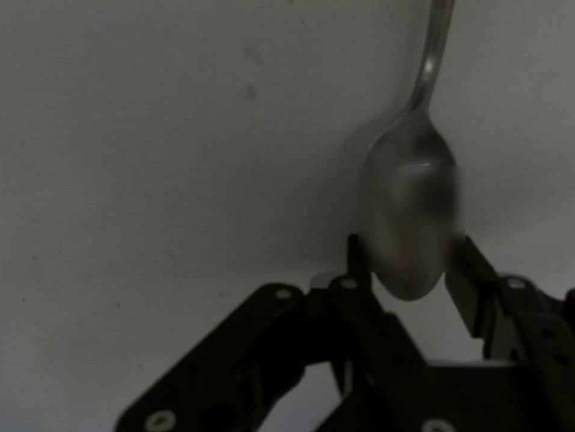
Distance (the spoon located at (414, 140), the spot at (466, 399)) (centimeters) ... 9.0
Distance (the spot at (129, 32), the spot at (340, 132)) (centimeters) ... 7.3
Distance (the spot at (481, 203), the spot at (109, 386)) (centimeters) ... 16.8
Distance (the spot at (550, 168), the spot at (19, 140)) (centimeters) ... 19.1
which farther the spot at (466, 399) or the spoon located at (414, 140) ... spoon located at (414, 140)
